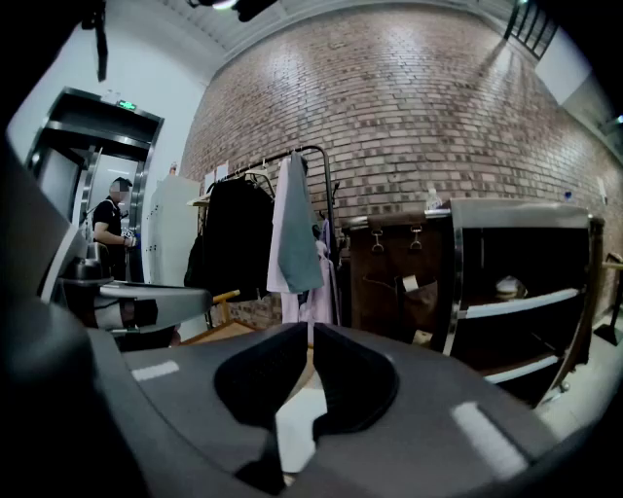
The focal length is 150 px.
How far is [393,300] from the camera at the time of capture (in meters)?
0.350

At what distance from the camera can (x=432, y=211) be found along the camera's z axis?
1.033 ft

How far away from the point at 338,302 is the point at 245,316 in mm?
1022

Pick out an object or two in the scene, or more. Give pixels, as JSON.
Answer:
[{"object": "person", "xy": [113, 220]}]

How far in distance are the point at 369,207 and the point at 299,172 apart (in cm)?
48.3

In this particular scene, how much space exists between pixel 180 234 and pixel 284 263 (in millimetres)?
1528

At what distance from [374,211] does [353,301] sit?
538 mm

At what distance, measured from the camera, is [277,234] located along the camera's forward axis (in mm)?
483

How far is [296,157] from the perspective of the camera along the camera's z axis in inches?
19.03

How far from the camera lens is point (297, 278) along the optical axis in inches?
17.44

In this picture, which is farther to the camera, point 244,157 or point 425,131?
point 244,157

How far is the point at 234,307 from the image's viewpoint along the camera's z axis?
1.257m

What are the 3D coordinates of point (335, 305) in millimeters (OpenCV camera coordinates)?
(90, 228, 570)

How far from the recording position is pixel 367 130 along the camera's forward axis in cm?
75.8

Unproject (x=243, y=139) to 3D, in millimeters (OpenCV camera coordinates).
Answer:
(-669, -1065, 1153)

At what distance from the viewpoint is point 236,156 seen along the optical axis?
3.901 feet

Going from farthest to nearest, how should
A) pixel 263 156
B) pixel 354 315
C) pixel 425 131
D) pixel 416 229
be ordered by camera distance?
1. pixel 263 156
2. pixel 425 131
3. pixel 354 315
4. pixel 416 229

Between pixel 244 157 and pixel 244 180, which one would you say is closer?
pixel 244 180
